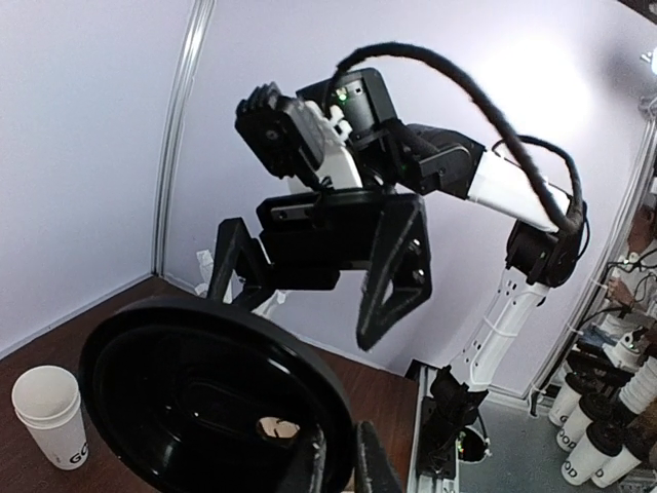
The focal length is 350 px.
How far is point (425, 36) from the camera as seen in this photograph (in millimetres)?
563

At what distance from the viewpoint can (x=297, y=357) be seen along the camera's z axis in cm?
7.7

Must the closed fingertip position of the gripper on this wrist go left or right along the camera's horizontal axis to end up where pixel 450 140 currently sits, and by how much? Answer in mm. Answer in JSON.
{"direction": "right", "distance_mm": 97}

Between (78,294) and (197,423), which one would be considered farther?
(78,294)

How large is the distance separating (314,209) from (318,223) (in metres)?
0.01

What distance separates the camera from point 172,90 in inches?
27.72

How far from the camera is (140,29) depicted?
527mm

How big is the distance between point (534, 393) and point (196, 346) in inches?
33.09

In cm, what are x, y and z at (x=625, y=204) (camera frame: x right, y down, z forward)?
(58.6, -10.5, 53.1)

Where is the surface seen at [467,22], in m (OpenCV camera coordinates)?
(0.250, -0.452, 0.530)

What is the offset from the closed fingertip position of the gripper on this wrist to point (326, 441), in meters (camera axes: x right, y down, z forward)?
(-0.004, -0.004, -0.010)

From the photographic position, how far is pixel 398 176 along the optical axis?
0.955 ft

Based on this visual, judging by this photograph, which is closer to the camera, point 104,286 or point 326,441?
point 326,441

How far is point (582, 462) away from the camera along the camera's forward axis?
452 millimetres

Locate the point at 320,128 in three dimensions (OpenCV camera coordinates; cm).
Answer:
(-1.0, -7.2, 18.6)

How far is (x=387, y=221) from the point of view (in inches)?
7.09

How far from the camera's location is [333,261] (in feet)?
0.78

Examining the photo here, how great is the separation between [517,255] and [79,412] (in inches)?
23.82

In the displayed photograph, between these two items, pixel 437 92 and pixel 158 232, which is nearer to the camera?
pixel 437 92

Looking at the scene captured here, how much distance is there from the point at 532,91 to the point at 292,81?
485 millimetres

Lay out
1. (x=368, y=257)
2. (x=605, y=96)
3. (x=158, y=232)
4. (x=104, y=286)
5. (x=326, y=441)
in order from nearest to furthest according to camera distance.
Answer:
(x=326, y=441)
(x=368, y=257)
(x=605, y=96)
(x=104, y=286)
(x=158, y=232)

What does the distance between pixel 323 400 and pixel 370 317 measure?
7.9cm

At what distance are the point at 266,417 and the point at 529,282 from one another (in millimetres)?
423

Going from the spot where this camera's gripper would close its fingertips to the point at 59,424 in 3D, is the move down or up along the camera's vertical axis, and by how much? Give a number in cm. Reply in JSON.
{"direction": "down", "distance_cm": 13.4}

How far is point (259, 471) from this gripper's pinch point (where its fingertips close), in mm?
38

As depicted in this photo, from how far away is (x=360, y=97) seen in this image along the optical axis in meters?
0.25

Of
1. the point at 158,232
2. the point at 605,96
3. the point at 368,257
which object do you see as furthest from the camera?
the point at 158,232
